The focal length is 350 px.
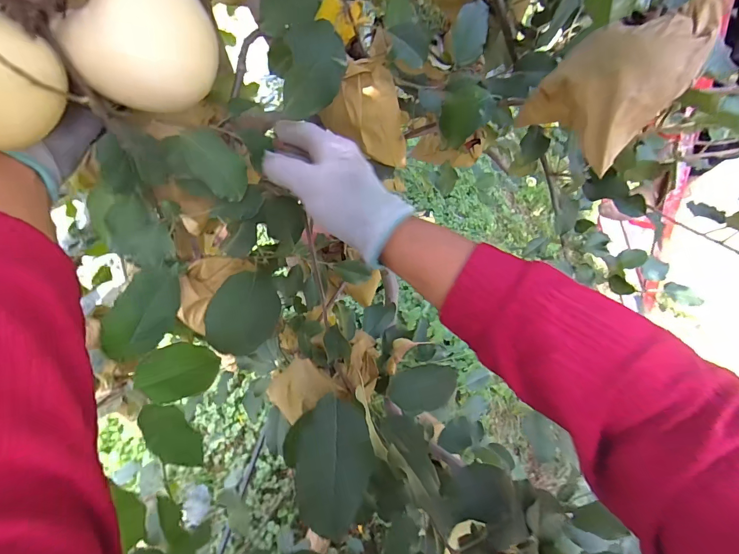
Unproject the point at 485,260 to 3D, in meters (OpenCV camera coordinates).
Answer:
(0.084, -0.012, 0.253)

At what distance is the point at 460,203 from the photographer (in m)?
2.074

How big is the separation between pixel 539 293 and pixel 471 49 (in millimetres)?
307

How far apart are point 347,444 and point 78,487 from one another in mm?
172

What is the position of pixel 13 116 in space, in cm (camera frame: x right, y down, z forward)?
(-19.4, -8.8, 19.7)

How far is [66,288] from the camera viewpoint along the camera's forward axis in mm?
238

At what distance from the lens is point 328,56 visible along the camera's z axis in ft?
0.906

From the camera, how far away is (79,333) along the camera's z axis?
242mm

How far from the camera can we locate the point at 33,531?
0.162 m

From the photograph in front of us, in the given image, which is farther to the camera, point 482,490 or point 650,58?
point 482,490

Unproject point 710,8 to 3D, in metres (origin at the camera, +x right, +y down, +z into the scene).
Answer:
(0.232, -0.182, 0.229)

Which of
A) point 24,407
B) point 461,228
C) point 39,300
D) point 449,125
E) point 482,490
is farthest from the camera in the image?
point 461,228

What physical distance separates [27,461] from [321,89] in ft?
0.952

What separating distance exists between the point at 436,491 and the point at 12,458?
0.857 feet

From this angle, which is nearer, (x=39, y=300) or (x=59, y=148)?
(x=39, y=300)

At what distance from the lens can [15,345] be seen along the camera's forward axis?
7.47 inches

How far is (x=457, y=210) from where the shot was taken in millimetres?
2048

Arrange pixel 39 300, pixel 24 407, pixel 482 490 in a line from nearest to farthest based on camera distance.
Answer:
pixel 24 407 < pixel 39 300 < pixel 482 490

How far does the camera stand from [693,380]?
20.8 cm

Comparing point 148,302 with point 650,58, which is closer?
point 650,58

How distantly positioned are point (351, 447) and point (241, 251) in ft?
0.709

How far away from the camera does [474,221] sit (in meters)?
2.010

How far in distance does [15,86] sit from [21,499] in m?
0.200
